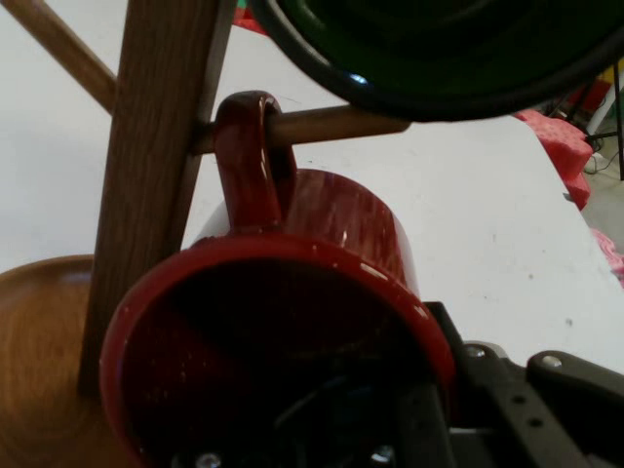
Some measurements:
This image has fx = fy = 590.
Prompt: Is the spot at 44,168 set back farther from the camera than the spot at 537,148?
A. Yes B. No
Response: B

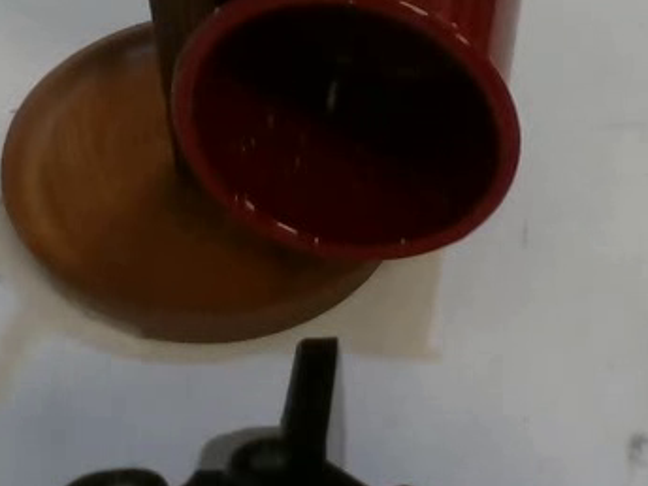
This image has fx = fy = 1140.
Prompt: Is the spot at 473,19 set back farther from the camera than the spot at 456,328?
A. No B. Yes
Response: A

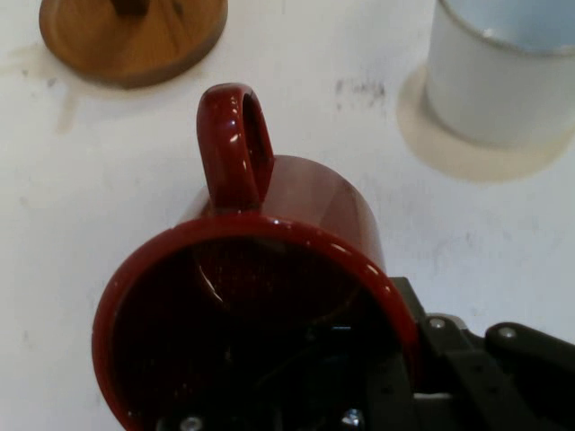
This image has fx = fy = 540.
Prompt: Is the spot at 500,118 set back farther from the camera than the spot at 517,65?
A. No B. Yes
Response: B

